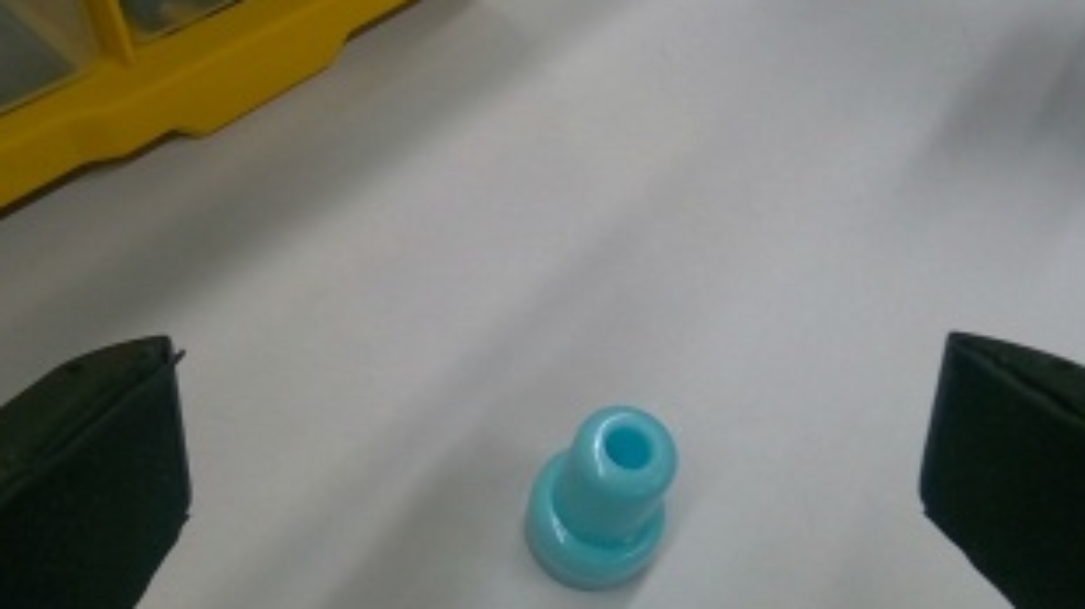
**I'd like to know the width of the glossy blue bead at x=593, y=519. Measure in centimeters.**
2.5 centimeters.

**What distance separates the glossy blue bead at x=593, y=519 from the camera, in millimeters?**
132 millimeters.

